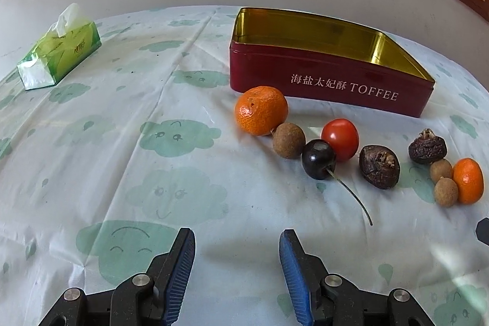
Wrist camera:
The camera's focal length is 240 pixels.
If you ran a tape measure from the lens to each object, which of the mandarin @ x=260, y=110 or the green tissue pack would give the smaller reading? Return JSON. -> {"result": "the mandarin"}
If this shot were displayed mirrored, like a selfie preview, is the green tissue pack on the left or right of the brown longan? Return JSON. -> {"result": "right"}
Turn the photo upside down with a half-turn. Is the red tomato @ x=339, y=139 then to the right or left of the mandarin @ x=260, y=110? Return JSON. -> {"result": "left"}
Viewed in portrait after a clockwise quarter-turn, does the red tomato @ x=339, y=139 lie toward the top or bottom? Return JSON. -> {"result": "bottom"}
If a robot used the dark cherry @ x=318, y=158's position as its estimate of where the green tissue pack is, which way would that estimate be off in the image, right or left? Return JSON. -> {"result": "right"}
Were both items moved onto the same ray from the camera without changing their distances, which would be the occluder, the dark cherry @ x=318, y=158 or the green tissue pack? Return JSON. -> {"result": "the dark cherry"}
